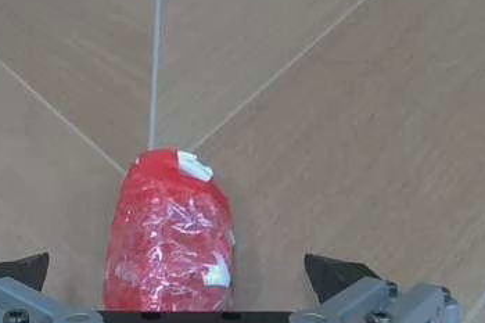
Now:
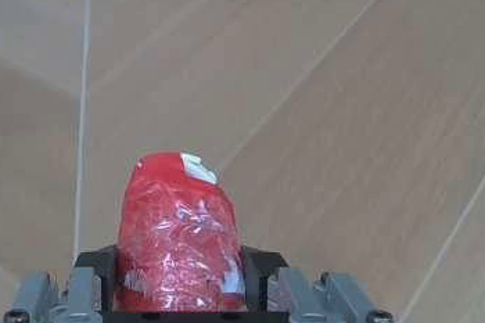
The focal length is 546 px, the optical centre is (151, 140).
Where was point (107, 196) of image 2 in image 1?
[189, 55]
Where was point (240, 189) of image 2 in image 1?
[347, 61]
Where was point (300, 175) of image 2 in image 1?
[419, 52]
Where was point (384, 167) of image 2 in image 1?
out of view
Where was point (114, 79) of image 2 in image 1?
out of view
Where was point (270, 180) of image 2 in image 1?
[384, 55]
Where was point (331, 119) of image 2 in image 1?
out of view
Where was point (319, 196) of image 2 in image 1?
[442, 76]
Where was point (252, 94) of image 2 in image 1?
out of view
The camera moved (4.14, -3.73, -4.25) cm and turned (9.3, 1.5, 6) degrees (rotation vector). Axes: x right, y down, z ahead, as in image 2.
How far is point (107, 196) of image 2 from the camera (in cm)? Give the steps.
In image 1: (189, 55)
Lens distortion: small
Corrected for the turn = (189, 55) rotated by (-9.3, -1.5, -6) degrees = (170, 141)
Shift in x = 170 - 107 = 63 px
Pixels from centre = 170 - 151 = 19 px
Depth = (focal length * move right - pixels from centre * move ahead) / shift = (546 * 4.14 - 19 * (-4.25)) / 63 = (2260.44 - (-80.75)) / 63 = 2341.19 / 63 = 37.2 cm
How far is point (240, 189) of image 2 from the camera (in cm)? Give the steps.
In image 1: (347, 61)
Lens distortion: small
Corrected for the turn = (347, 61) rotated by (-9.3, -1.5, -6) degrees = (324, 131)
Shift in x = 324 - 240 = 84 px
Pixels from centre = 324 - 151 = 173 px
Depth = (focal length * move right - pixels from centre * move ahead) / shift = (546 * 4.14 - 173 * (-4.25)) / 84 = (2260.44 - (-735.25)) / 84 = 2995.69 / 84 = 35.7 cm
